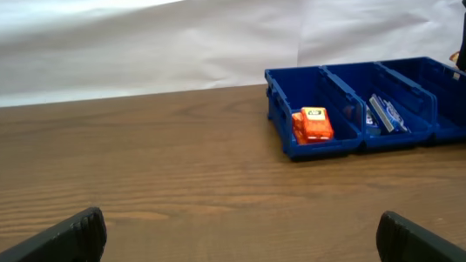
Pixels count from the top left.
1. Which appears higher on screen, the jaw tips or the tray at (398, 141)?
The tray at (398, 141).
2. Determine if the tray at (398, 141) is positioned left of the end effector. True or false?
False.
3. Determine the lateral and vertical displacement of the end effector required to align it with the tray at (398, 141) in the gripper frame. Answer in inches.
8.1 in to the right; 4.7 in down.
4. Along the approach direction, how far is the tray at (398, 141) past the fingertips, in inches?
Approximately 10.9 in.
